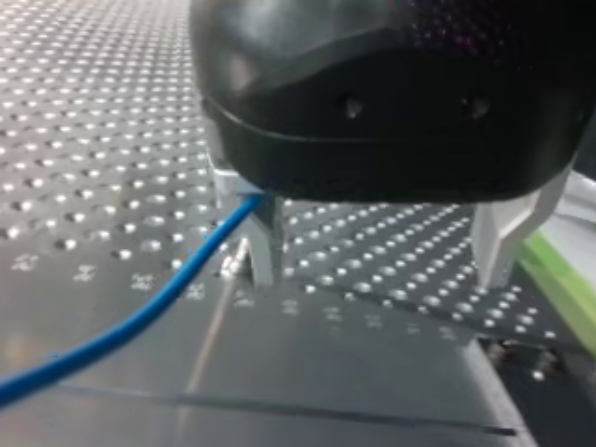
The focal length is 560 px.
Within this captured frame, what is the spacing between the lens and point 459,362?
0.244 metres

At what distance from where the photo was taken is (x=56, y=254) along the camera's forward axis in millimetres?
216

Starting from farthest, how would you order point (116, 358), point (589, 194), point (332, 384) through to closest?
point (589, 194) > point (332, 384) > point (116, 358)

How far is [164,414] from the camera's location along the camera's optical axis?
0.171 m

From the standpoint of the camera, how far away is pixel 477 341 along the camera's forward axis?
0.255 metres

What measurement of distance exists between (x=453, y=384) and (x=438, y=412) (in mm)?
21

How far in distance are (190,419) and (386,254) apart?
0.163 metres

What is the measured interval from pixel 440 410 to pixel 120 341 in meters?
0.120

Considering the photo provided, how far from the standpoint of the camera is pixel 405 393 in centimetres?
21.4

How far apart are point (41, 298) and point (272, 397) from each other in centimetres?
8.3

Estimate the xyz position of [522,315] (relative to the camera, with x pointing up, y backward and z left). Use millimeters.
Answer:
(-50, -301, -123)

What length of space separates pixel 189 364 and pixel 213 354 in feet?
0.034

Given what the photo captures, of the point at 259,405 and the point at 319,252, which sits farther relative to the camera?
the point at 319,252

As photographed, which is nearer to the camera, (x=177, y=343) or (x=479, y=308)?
(x=177, y=343)

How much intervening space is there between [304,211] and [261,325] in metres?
0.109

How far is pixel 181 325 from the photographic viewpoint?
20.6 centimetres

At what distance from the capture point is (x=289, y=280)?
0.254 m

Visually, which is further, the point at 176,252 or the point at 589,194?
the point at 589,194

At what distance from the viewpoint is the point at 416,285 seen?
0.947 feet

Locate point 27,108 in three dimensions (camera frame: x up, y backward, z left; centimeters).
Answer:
(5.9, -30.9, 14.0)

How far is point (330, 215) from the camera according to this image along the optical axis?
325mm

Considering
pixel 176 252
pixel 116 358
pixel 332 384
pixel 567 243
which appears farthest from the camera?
pixel 567 243

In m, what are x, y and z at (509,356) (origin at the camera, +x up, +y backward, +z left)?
(-0.061, -0.250, -0.096)
